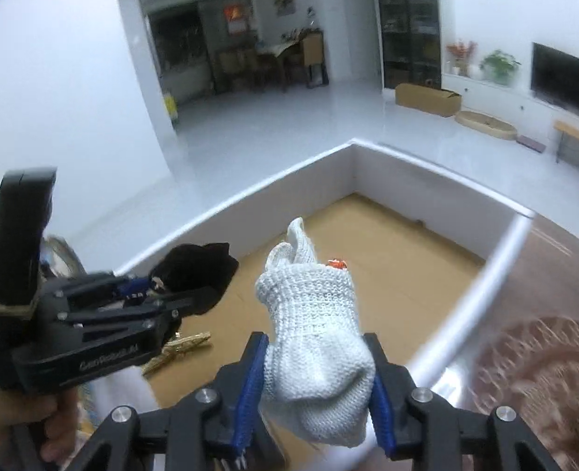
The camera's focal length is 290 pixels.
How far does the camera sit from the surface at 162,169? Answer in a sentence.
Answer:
From the lens, the surface at 162,169 is about 203 centimeters away.
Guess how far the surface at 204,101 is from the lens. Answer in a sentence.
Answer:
The surface at 204,101 appears at a camera distance of 415 centimeters.
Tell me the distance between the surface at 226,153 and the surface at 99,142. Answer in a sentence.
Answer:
The actual distance between the surface at 226,153 and the surface at 99,142 is close to 110 centimeters.
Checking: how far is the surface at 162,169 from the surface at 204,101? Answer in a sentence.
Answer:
The surface at 162,169 and the surface at 204,101 are 272 centimeters apart.
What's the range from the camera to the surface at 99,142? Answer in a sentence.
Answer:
The surface at 99,142 is at a depth of 159 centimeters.
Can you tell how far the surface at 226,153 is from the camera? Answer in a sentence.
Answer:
Seen from the camera, the surface at 226,153 lies at a depth of 239 centimeters.
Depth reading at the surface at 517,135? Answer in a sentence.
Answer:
The z-distance from the camera to the surface at 517,135 is 187 centimeters.
